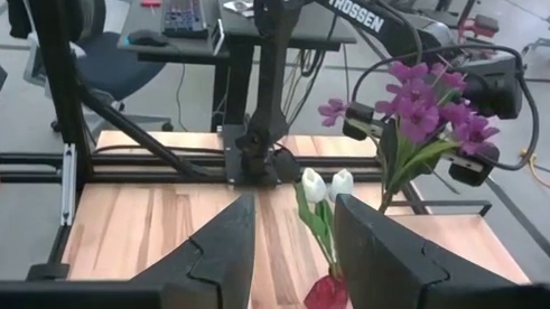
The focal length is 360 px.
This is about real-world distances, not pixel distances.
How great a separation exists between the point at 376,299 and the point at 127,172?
77.3cm

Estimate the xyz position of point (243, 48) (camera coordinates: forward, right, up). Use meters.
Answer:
(1.153, -0.101, 0.339)

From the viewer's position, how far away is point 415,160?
418 millimetres

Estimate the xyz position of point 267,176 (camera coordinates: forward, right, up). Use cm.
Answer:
(81.7, -1.8, -4.8)

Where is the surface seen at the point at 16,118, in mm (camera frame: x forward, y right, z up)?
(2126, -1571, 221)

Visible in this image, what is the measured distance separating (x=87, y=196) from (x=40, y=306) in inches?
30.55

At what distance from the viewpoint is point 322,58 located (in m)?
1.566

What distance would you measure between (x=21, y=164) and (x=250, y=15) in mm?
830

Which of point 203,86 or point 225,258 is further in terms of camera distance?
point 203,86

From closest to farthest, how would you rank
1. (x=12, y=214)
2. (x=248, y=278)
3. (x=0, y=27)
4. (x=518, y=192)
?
(x=248, y=278) → (x=12, y=214) → (x=518, y=192) → (x=0, y=27)

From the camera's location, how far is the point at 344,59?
3.354 m

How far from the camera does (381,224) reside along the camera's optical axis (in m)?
0.085

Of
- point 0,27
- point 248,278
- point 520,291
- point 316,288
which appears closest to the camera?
point 520,291

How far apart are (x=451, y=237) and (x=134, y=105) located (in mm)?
2174

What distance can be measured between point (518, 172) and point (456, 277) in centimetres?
296.0

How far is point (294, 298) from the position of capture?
0.635 meters

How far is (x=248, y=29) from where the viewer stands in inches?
45.12

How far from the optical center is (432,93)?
0.402m

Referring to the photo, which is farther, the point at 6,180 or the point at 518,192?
the point at 518,192

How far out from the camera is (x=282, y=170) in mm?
844

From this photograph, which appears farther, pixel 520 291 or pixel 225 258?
pixel 225 258

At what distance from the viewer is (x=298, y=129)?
2500 millimetres

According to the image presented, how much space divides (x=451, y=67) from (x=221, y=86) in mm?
1319
